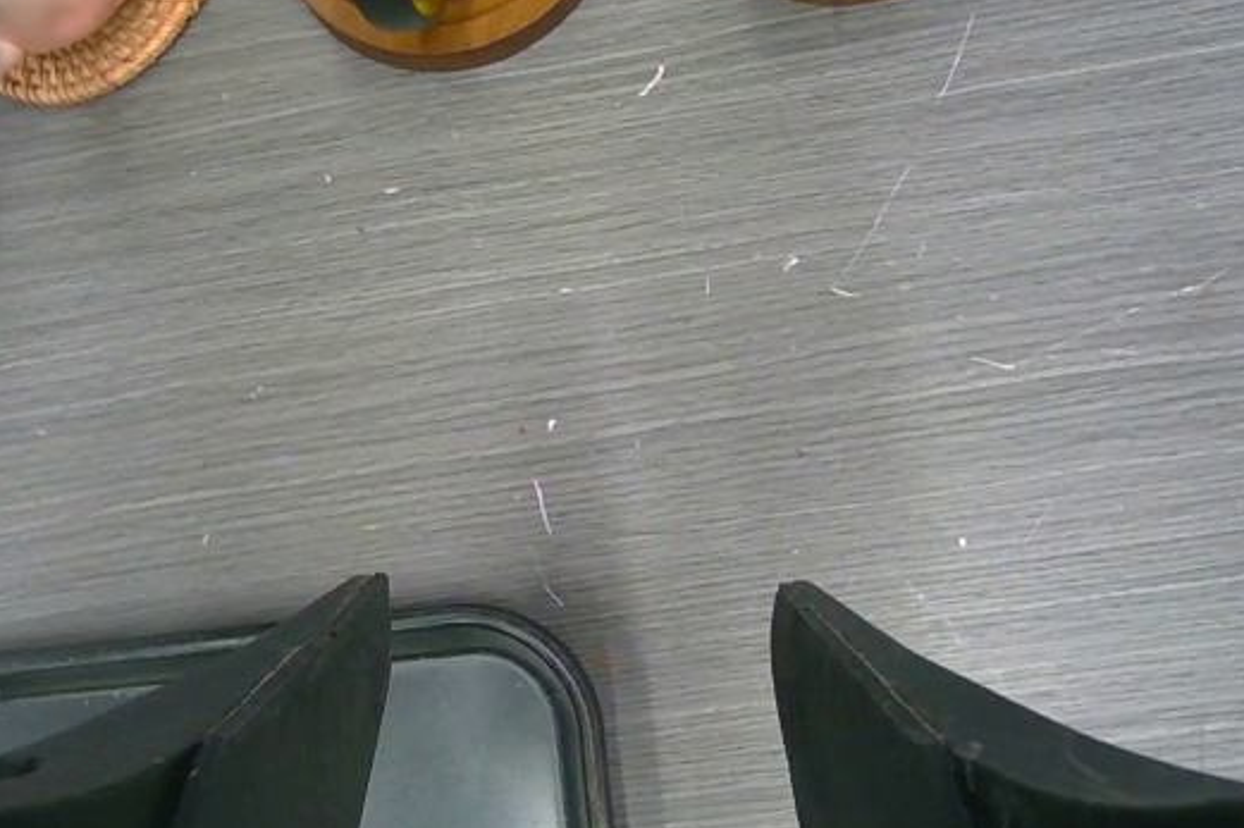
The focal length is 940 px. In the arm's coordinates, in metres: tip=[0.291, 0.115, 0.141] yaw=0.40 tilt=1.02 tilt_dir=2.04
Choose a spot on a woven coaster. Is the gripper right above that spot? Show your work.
Woven coaster: pixel (139, 27)
Spot straight below the gripper: (631, 609)
Offset right in the image ≈ -0.158 m
Offset up in the image ≈ 0.187 m
Image right, in the arm's axes = (cos(yaw), sin(yaw)) = (cos(0.40), sin(0.40)) = (0.921, 0.389)
Image up, in the arm's axes = (-sin(yaw), cos(yaw)) = (-0.389, 0.921)
Move = offset right * image right + offset up * image up = -0.158 * (0.921, 0.389) + 0.187 * (-0.389, 0.921) = (-0.218, 0.111) m
Goal = tip + move = (0.291, 0.115) + (-0.218, 0.111) = (0.073, 0.226) m
Length of the move = sqrt((-0.218)^2 + 0.111^2) = 0.245 m
Lined up (within 0.02 m)? 0.245 >= 0.02, so no
